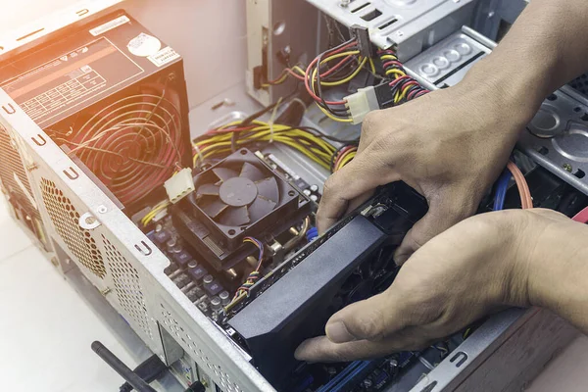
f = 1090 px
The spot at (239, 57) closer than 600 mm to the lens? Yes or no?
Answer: no
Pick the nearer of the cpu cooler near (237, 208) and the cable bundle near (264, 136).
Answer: the cpu cooler
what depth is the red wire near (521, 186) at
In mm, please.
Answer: 821 mm
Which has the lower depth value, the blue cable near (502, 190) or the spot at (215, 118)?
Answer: the blue cable near (502, 190)
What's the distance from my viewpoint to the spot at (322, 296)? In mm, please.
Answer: 776 mm
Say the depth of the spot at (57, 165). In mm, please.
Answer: 797 mm
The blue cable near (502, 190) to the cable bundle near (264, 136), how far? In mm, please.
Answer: 293 mm
